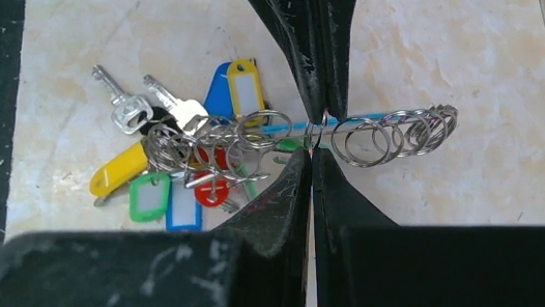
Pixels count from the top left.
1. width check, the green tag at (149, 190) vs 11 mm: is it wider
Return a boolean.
true
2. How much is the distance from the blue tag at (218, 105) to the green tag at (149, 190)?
70 mm
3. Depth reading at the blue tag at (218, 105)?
284 mm
